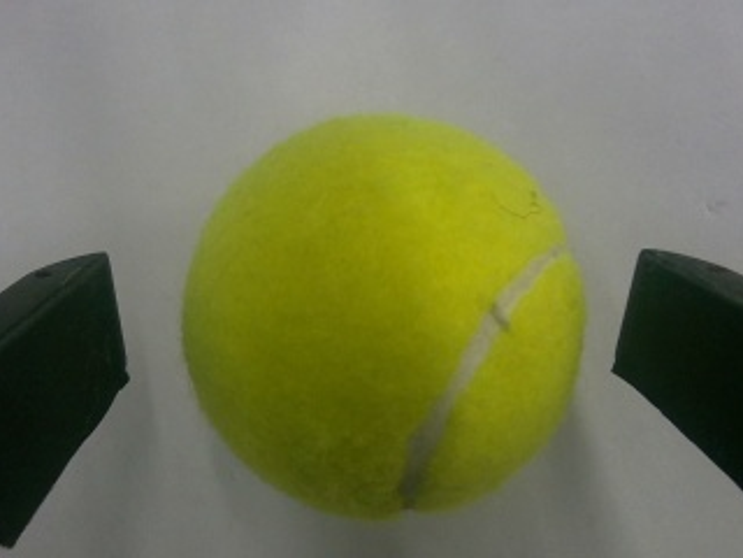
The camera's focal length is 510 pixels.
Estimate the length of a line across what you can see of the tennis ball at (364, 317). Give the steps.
Actual size ≈ 5.7 cm
Opposite edges: (184, 317), (581, 317)
Size in pixels = 581 - 184 = 397 px
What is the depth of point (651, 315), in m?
0.081
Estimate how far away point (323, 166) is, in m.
0.067
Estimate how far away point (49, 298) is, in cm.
7.1
